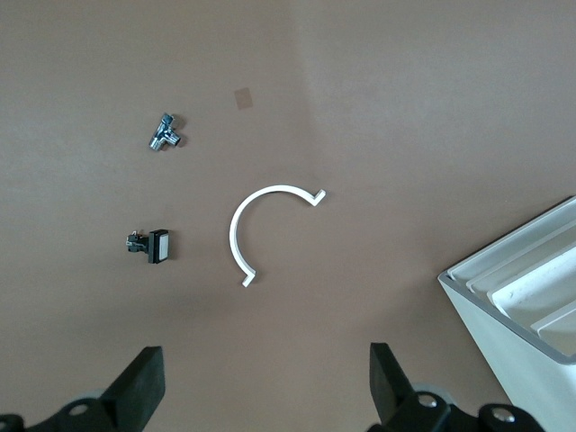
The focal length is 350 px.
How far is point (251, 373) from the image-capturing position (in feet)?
1.973

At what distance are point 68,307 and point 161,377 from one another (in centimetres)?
53.9

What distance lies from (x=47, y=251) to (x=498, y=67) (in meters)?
0.775

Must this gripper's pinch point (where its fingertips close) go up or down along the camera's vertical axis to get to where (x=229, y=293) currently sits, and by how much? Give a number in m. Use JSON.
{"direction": "down", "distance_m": 0.061}

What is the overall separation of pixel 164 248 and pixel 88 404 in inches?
18.21

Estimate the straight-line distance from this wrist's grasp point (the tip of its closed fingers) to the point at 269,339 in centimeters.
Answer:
45.2

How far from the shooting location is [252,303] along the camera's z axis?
58.4 cm

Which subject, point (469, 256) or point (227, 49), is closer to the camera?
point (227, 49)

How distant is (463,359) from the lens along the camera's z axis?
1.986 ft

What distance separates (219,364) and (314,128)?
426 millimetres

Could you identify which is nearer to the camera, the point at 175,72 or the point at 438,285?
the point at 175,72

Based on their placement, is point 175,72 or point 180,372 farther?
point 180,372

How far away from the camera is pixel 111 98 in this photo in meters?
0.532

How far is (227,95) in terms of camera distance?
53.4 cm

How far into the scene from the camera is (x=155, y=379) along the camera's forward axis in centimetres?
14.2

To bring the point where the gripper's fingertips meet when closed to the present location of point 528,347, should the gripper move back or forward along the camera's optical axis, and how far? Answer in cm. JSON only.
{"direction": "forward", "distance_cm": 20.1}

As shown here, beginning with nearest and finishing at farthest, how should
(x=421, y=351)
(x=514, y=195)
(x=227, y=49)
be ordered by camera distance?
1. (x=227, y=49)
2. (x=514, y=195)
3. (x=421, y=351)

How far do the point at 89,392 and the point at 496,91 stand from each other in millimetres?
840

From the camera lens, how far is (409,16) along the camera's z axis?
52.3cm

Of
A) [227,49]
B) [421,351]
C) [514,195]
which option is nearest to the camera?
[227,49]

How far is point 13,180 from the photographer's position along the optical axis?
547 mm

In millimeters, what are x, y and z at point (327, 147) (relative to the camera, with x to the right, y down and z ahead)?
(57, -114, 549)

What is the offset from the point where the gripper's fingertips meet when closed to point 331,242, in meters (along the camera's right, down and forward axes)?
(0.077, -0.025, 0.407)

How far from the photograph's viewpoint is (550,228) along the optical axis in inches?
21.26

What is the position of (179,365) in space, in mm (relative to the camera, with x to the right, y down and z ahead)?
(-192, 251, 597)

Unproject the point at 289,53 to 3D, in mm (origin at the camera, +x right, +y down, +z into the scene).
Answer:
(-2, -253, 527)

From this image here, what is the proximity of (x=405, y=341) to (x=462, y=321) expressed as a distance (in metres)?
0.103
